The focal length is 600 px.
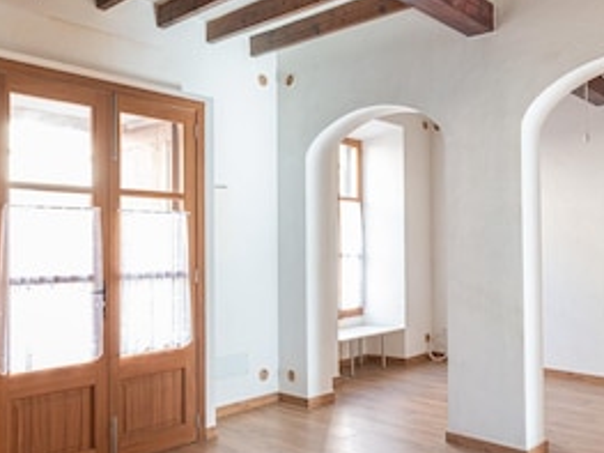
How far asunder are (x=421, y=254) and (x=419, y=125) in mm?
1680

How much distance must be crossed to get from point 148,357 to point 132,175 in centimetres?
130

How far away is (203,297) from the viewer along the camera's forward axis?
4.78m

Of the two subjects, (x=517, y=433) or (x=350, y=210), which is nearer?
(x=517, y=433)

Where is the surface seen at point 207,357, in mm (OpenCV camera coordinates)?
(-708, 1029, 4792)

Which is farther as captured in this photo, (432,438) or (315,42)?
(315,42)

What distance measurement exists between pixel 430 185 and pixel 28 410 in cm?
552

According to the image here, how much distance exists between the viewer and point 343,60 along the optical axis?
5.18 metres

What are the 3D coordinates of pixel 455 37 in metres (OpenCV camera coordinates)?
(1.16, -1.39, 4.35)

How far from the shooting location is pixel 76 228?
409 centimetres

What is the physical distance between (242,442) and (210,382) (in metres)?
0.52

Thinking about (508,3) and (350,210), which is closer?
(508,3)

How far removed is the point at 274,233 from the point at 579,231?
3.32 m

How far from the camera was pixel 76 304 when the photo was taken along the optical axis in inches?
160

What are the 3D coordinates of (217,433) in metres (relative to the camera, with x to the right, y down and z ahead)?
(-0.64, 1.64, 4.83)

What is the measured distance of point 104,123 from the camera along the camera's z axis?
4.26 metres

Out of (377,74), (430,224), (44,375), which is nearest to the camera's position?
(44,375)

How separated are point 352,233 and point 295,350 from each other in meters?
2.59

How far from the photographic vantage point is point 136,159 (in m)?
4.44

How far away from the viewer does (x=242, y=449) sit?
4.46 m

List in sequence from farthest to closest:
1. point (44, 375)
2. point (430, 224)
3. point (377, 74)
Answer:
point (430, 224) > point (377, 74) > point (44, 375)

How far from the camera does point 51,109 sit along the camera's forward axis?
4.06 meters

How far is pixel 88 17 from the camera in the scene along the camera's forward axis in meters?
4.58
